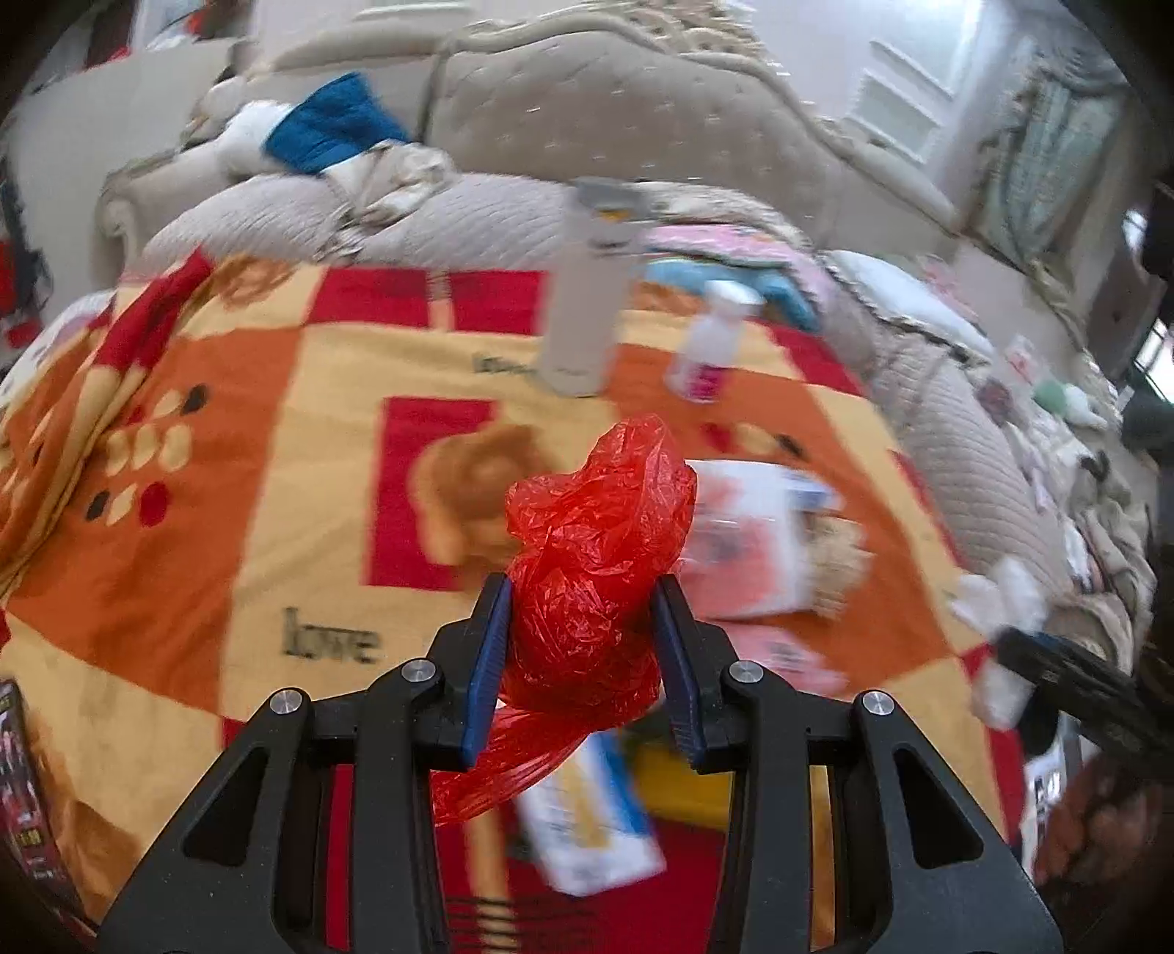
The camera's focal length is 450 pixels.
the small pink-labelled bottle, width
Report lengths in centimetres. No need to be exact. Answer in JSON.
=> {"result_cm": 5}
Compare the tall white tumbler with the blue-and-white carton: which one is closer to the camera? Answer in JSON.
=> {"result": "blue-and-white carton"}
Which has more distance from the camera: the tufted headboard or the crumpled red plastic bag? Answer in JSON.
=> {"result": "tufted headboard"}
